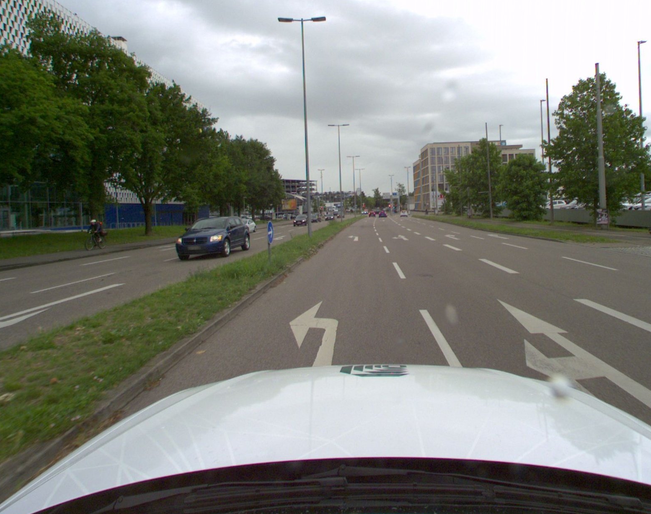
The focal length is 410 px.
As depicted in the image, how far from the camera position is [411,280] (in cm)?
895

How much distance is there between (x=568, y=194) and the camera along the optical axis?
2460 centimetres

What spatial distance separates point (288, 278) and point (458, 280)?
3848 millimetres

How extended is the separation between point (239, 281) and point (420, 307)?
3842mm

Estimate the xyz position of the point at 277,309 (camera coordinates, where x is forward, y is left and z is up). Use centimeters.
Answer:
(658, 70, -78)

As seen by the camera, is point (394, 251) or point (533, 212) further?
point (533, 212)

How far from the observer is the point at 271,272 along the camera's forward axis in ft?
30.9

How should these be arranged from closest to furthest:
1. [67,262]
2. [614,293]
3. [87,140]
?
1. [614,293]
2. [67,262]
3. [87,140]

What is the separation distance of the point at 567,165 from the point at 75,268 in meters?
27.3

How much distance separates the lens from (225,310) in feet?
20.3

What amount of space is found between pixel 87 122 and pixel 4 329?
24990 mm

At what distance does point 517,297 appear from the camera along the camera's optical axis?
22.7ft

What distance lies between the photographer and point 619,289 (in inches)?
291

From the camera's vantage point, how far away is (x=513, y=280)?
8.64 meters

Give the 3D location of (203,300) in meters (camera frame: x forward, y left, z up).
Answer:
(6.71, 1.86, -0.64)

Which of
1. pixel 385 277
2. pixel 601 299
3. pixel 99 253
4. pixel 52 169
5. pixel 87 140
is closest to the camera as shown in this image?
pixel 601 299

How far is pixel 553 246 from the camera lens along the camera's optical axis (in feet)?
52.6

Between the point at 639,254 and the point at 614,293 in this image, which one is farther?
the point at 639,254

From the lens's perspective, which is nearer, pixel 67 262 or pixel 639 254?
pixel 639 254

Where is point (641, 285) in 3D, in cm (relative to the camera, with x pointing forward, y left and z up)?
(778, -648, -58)

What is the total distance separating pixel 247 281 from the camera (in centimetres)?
818

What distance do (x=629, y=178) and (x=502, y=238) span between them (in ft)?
32.0

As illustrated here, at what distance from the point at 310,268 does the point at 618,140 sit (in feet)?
72.5
